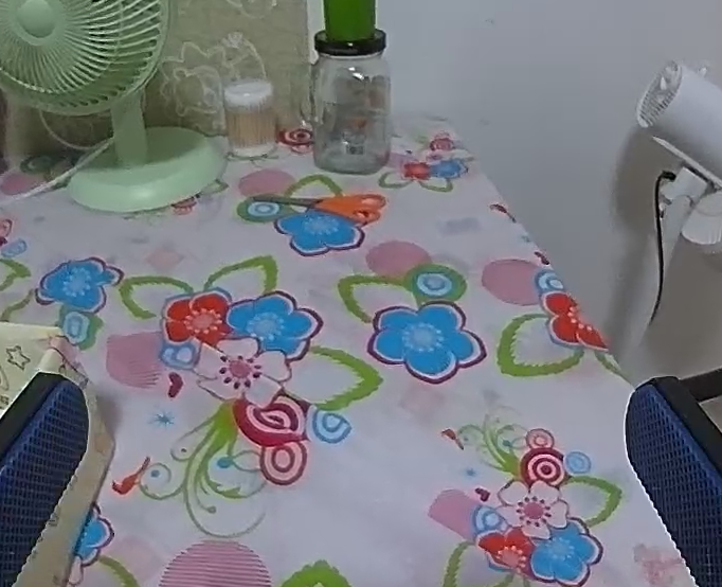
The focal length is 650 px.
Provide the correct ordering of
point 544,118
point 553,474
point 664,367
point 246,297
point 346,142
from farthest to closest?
1. point 664,367
2. point 544,118
3. point 346,142
4. point 246,297
5. point 553,474

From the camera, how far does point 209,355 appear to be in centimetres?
45.0

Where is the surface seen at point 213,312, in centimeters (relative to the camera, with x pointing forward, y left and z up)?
(49.1, 11.2, -1.6)

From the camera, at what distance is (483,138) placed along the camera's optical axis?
0.836m

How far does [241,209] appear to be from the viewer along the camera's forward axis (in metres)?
0.614

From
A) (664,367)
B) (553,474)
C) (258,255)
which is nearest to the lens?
(553,474)

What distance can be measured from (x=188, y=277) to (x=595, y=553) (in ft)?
1.225

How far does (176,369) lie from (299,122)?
0.433 m

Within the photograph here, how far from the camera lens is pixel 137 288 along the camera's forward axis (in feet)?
1.685

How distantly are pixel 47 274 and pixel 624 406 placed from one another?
0.472m

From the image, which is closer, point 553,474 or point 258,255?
point 553,474

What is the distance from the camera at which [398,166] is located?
685 millimetres

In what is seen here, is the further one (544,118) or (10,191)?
(544,118)

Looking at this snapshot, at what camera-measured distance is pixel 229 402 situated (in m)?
0.412

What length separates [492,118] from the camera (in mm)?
820

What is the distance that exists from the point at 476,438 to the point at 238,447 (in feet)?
0.470

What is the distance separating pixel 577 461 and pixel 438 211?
0.302 meters

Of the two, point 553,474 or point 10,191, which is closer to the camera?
point 553,474

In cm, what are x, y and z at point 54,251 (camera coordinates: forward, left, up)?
(55.6, 28.3, 3.2)

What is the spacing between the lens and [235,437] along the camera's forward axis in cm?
39.1

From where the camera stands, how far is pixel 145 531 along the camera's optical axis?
33.4cm

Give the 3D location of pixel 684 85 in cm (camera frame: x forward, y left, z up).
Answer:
(66.2, -37.8, 23.0)

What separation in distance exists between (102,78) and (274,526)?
394mm
